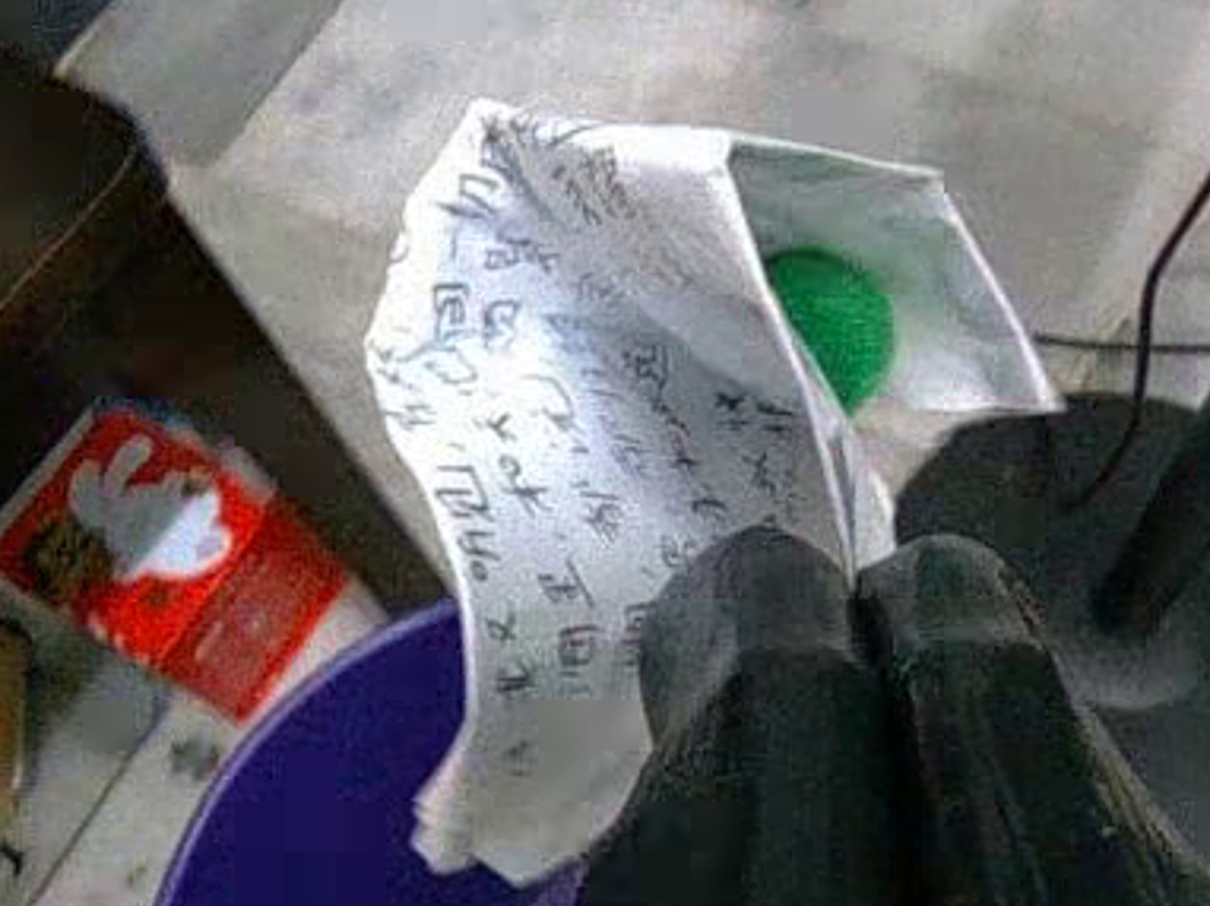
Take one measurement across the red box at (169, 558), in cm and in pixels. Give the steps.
Real span ~ 10.8 cm
Edges: (115, 643), (227, 471)
Span in the image = sqrt((227 - 115)**2 + (643 - 471)**2) = 205 px
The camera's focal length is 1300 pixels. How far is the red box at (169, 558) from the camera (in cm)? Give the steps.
Depth = focal length * real span / span in the image = 1300 * 10.8 / 205 = 68.5 cm
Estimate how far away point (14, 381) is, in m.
0.392
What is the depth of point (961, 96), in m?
0.898
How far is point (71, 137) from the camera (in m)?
0.397
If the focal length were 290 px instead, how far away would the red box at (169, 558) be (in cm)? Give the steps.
Depth = focal length * real span / span in the image = 290 * 10.8 / 205 = 15.3 cm
